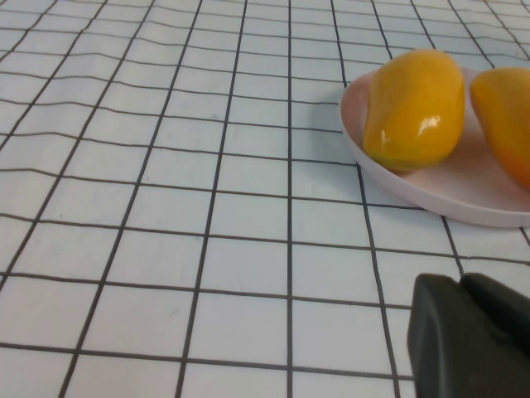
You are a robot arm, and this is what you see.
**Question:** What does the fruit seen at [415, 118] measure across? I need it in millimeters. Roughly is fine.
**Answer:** Something like 59 mm.

